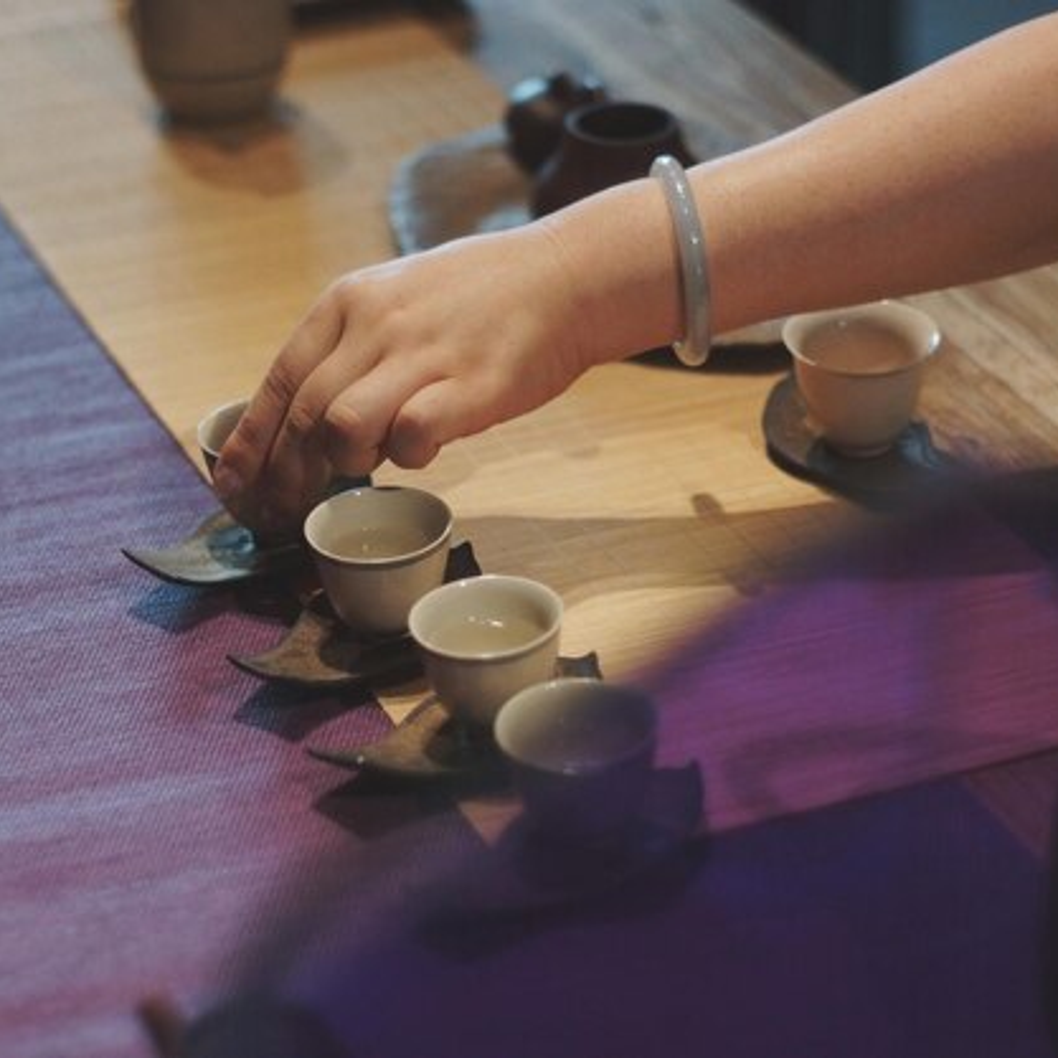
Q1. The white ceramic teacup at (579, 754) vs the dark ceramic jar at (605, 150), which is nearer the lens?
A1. The white ceramic teacup.

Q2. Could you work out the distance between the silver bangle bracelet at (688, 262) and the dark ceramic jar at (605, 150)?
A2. 0.19m.

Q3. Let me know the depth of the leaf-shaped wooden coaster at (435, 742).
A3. 1.24m.

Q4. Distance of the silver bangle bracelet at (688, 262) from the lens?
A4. 1.34m.

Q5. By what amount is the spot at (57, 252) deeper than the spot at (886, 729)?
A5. 0.47m.

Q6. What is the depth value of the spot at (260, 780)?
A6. 1.25m.

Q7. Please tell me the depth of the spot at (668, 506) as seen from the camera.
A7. 1.40m.

